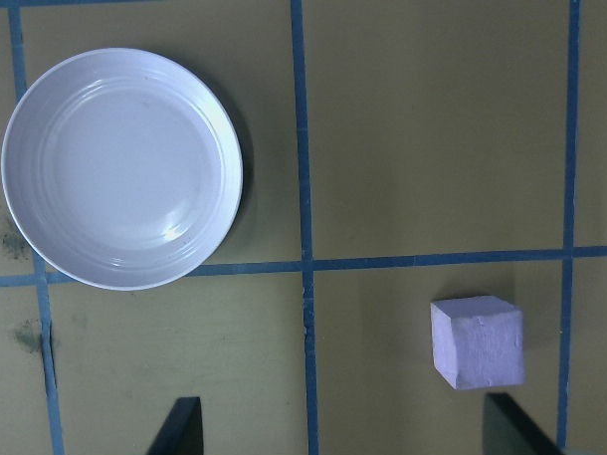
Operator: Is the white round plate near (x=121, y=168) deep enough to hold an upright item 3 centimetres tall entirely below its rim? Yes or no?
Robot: No
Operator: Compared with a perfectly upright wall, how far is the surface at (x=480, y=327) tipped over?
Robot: 88 deg
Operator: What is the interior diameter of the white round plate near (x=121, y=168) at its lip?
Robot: 19 centimetres
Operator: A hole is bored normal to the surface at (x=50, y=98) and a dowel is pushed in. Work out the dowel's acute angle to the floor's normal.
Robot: 38 deg
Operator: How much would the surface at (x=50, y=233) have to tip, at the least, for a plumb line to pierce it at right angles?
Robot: 40 deg
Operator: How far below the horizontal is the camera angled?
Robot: 84 deg
